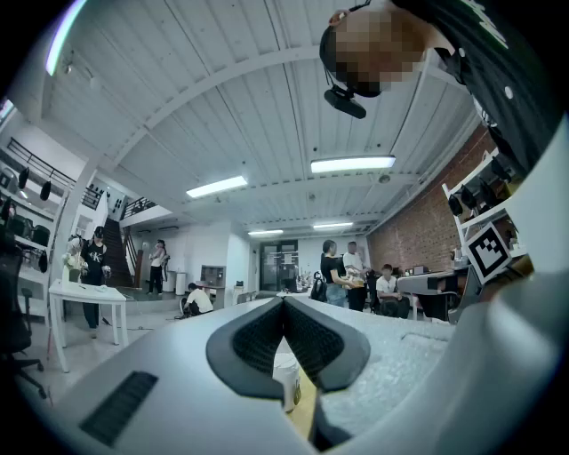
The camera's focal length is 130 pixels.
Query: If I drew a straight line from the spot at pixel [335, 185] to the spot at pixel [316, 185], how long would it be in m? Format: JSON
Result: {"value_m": 0.39}
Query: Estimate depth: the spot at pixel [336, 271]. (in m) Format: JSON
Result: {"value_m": 1.72}
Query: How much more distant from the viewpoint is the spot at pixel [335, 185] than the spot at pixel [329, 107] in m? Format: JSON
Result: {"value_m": 1.25}
